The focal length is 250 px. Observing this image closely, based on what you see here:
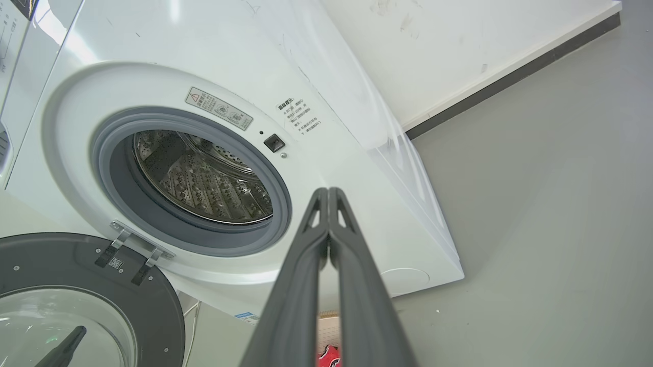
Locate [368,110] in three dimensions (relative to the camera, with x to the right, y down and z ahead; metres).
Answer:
(0.084, -0.134, 0.483)

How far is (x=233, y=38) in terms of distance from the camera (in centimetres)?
25.0

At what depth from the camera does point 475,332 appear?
0.460 meters

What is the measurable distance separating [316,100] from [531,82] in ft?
2.797

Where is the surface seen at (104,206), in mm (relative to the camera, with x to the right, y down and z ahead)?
(-431, 51, 478)

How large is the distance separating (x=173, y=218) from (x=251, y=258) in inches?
7.67

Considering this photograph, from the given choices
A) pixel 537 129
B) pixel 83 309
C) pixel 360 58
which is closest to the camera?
pixel 83 309

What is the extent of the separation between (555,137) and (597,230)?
275 millimetres

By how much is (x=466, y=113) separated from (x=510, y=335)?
0.707m

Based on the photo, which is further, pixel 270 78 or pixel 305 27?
pixel 305 27

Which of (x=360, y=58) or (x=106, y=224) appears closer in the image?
(x=106, y=224)

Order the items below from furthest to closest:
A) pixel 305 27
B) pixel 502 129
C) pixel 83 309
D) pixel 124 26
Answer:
pixel 502 129
pixel 83 309
pixel 305 27
pixel 124 26

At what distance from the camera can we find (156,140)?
2.130ft

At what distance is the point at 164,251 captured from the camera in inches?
21.70

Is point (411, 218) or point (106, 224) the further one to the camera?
point (106, 224)

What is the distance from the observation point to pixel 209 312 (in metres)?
1.077

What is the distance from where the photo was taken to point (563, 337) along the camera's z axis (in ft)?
1.234

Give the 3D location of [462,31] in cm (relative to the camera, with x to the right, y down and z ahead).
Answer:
(41.5, -44.7, 73.4)

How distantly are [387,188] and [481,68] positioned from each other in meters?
0.702

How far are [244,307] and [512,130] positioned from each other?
905 mm

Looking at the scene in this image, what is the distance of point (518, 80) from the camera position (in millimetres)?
798

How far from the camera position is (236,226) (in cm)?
60.9

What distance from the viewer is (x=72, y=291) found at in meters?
0.433
